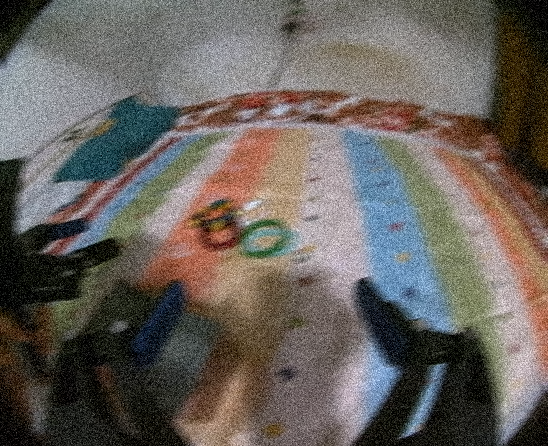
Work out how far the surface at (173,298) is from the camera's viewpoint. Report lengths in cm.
9.0 cm.

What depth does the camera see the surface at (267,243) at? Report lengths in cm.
29.8 cm.

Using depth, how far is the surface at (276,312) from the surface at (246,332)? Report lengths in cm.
4.1 cm.

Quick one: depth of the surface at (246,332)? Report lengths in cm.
20.2 cm.

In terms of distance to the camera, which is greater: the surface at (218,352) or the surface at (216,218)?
The surface at (216,218).

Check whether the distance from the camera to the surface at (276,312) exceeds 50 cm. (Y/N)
N.

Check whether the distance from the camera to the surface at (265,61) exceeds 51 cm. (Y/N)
Y.

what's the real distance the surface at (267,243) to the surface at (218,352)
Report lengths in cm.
18.1 cm.

